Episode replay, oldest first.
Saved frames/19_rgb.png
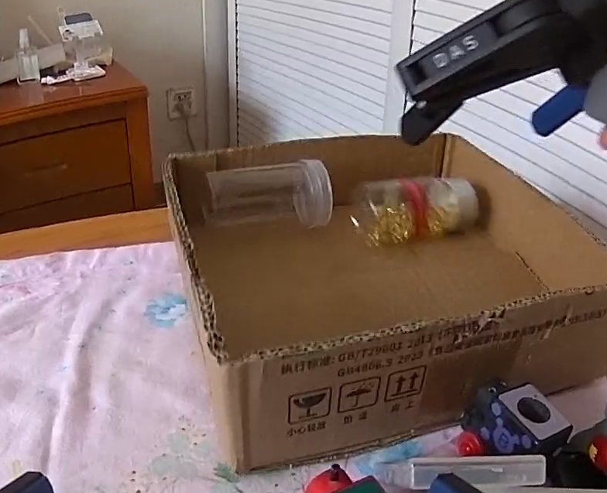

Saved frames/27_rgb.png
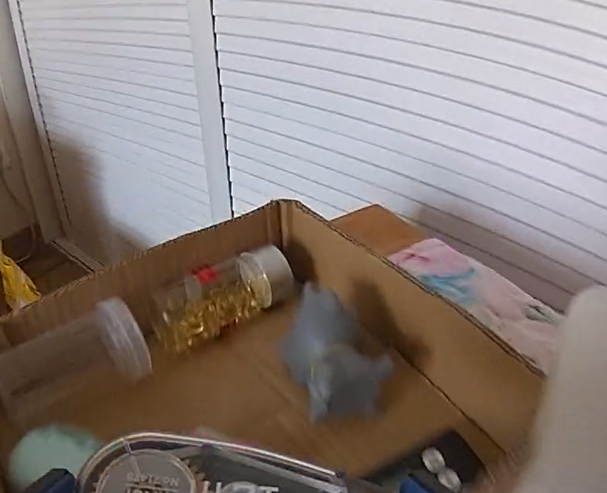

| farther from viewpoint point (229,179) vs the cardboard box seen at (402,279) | point (229,179) |
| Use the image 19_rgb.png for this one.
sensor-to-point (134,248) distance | 44.1 cm |
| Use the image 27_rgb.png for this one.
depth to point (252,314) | 37.9 cm |
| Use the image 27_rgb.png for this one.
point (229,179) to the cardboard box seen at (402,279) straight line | 56.1 cm |
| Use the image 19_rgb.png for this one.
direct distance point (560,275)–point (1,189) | 103.8 cm |
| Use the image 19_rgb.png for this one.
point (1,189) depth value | 104.7 cm |
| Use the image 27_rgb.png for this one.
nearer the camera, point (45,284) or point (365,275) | point (365,275) |
